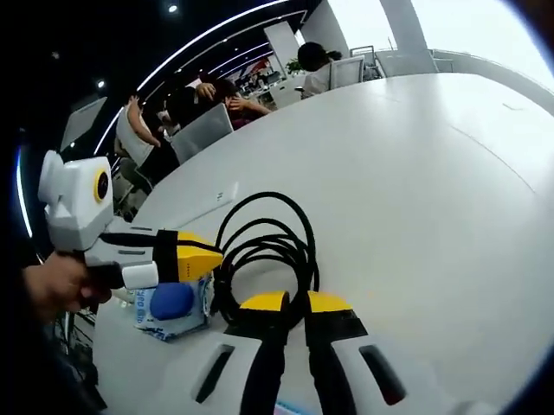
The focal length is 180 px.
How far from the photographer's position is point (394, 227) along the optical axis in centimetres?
17.2

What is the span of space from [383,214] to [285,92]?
9.040ft

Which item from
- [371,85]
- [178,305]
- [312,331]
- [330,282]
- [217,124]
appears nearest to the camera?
[312,331]

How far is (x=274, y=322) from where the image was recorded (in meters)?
0.075

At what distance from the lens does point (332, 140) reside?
13.84 inches

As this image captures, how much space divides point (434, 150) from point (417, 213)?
0.148 m

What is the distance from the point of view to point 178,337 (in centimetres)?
16.5

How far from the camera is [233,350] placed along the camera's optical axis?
0.054 meters

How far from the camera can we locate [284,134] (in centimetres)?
47.9

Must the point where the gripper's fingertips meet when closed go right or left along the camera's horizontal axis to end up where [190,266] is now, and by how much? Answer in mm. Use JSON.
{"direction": "left", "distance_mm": 94}

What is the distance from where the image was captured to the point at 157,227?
423mm

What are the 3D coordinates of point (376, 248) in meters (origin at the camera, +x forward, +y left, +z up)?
(0.166, -0.084, -0.037)

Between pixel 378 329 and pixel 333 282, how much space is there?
2.51 inches

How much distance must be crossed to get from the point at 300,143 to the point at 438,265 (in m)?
0.356

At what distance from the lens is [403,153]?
244 mm

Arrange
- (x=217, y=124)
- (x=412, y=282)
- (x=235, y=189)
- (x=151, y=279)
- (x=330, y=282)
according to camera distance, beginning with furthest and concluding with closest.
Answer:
1. (x=217, y=124)
2. (x=235, y=189)
3. (x=330, y=282)
4. (x=412, y=282)
5. (x=151, y=279)

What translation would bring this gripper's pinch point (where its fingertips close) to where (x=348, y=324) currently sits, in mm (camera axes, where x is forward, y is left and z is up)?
(-58, -15, 3)

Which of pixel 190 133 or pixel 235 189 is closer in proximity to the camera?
pixel 235 189

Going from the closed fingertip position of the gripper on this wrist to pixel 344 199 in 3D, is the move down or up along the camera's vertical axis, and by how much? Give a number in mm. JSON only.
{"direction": "up", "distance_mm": 70}

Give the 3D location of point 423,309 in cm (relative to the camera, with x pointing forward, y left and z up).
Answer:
(10.6, -11.0, -8.3)

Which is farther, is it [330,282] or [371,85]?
[371,85]

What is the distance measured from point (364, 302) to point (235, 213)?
0.239 metres

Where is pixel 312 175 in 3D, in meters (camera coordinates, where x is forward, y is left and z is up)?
(0.290, -0.033, 0.056)

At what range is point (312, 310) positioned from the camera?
0.084 m

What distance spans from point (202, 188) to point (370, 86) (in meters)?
0.772

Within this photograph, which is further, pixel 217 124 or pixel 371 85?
pixel 217 124

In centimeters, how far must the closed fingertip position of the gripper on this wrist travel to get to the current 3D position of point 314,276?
4.4
